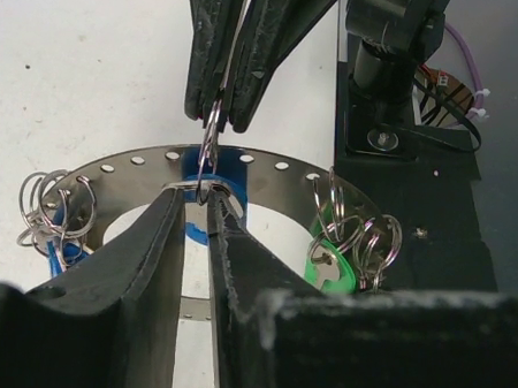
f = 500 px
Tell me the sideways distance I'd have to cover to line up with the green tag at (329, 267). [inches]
right by 1.8

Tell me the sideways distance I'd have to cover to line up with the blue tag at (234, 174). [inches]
right by 0.5

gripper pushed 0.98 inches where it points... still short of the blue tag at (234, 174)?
No

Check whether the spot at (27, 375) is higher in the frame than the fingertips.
No

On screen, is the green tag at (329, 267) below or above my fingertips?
Below

